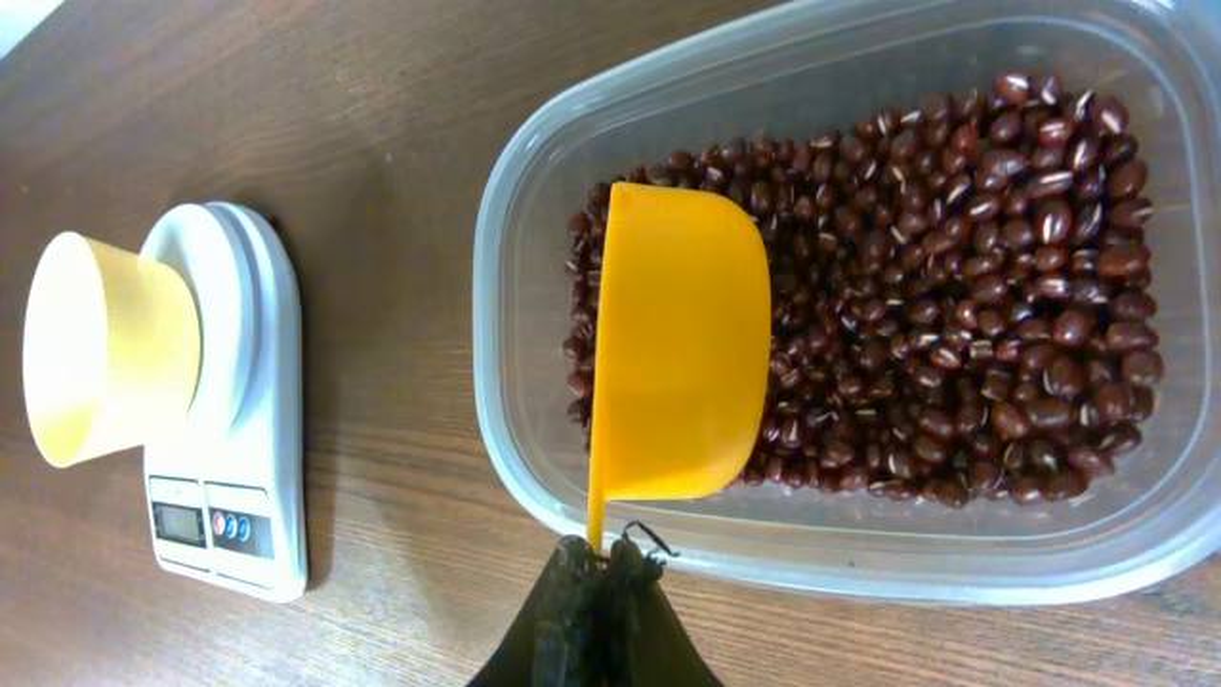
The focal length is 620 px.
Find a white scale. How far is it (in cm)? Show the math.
Location: (222, 468)
Opposite edges: (217, 203), (227, 586)
Apparent span = √((227 − 217)² + (586 − 203)²) = 383 px
Real span ≈ 21.7 cm
Depth = focal length × real span ÷ apparent span = 620 × 21.7 ÷ 383 = 35.1 cm
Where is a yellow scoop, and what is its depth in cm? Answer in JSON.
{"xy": [683, 304], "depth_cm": 10.3}
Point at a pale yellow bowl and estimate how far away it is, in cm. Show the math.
Location: (111, 321)
Opposite edges: (111, 247), (111, 451)
Apparent span = 451 − 247 = 204 px
Real span ≈ 10.1 cm
Depth = focal length × real span ÷ apparent span = 620 × 10.1 ÷ 204 = 30.7 cm
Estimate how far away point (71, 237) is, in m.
0.31
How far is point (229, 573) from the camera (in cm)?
34.6
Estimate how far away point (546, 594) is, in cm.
7.3
